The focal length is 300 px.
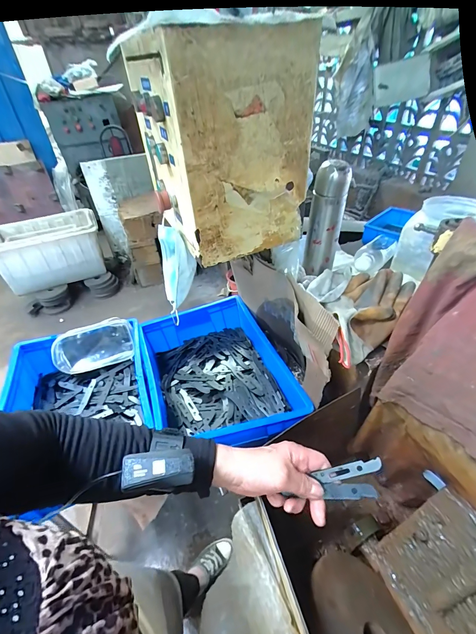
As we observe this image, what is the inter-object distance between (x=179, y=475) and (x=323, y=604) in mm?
251

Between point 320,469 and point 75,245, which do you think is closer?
point 320,469

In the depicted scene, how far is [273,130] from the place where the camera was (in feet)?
1.35

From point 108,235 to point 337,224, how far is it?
2132 millimetres

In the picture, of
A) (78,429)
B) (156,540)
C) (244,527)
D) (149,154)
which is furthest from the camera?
(156,540)

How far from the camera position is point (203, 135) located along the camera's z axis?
0.37 m

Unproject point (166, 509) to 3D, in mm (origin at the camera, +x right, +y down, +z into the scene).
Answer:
(-270, 730, 1120)

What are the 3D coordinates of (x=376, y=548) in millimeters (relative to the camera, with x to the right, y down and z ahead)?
(205, 344, 438)

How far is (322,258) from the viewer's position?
63.2 centimetres

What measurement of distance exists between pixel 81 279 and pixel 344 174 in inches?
78.52

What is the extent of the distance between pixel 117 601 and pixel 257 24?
21.59 inches

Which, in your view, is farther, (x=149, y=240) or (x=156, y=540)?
(x=149, y=240)

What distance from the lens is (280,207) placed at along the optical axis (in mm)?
489

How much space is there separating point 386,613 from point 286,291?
51.6 cm

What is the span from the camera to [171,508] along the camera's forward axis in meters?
1.12

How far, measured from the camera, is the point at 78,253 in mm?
1932

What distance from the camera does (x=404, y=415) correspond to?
41.5 cm

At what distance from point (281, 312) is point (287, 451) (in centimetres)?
36.9

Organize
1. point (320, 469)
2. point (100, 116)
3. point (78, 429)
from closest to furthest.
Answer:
point (78, 429), point (320, 469), point (100, 116)

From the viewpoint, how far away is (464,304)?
0.36 meters

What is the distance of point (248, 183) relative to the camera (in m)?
0.44

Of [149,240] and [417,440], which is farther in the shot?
[149,240]

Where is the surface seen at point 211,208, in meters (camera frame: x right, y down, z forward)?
(-0.039, -0.160, 0.438)
